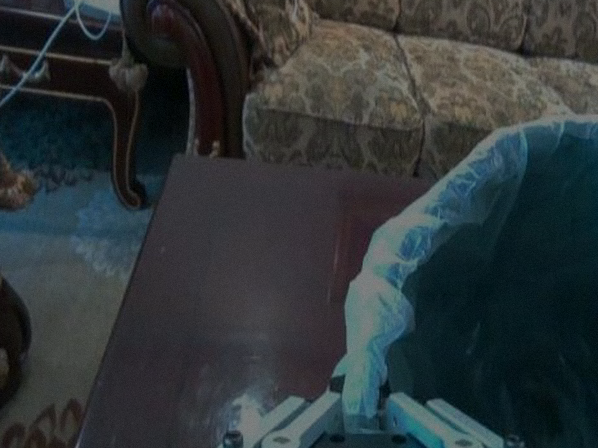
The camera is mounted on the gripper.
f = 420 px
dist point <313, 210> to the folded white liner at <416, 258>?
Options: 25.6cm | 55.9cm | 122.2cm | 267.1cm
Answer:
55.9cm
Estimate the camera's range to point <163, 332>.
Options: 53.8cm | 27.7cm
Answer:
53.8cm
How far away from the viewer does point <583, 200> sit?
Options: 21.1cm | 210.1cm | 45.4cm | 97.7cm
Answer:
21.1cm
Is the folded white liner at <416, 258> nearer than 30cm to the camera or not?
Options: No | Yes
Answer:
Yes
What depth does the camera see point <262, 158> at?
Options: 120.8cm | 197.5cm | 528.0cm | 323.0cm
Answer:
120.8cm
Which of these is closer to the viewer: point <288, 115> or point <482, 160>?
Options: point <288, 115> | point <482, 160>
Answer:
point <482, 160>
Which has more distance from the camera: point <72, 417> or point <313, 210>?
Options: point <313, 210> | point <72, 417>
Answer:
point <72, 417>
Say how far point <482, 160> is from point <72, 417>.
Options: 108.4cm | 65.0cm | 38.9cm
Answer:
108.4cm
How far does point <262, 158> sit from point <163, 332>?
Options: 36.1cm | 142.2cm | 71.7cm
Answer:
71.7cm
